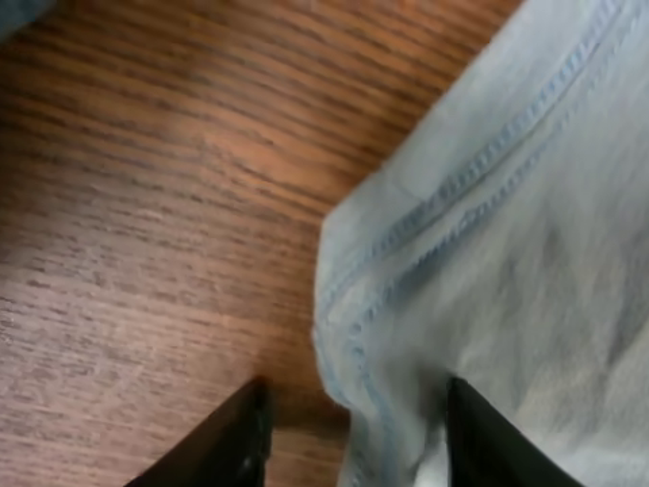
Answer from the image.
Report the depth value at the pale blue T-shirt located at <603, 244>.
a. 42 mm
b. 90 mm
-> b
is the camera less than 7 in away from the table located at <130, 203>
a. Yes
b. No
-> a
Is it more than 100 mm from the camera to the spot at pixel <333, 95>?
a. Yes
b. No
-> b
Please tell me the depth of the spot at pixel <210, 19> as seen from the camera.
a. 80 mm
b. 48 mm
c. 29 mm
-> a
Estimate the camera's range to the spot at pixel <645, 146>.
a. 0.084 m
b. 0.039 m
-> a
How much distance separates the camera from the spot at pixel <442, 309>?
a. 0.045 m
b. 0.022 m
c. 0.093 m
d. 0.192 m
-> c
